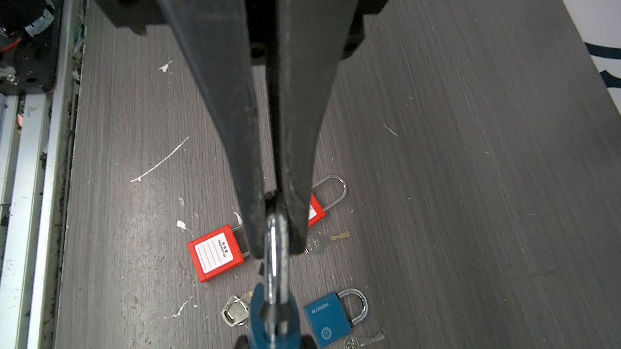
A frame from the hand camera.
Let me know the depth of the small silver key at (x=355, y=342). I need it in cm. 26.0 centimeters
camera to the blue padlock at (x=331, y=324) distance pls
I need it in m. 0.251 meters
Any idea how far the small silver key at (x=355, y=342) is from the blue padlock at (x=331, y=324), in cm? 3.4 centimeters
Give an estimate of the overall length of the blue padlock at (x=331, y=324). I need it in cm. 6.3 centimeters
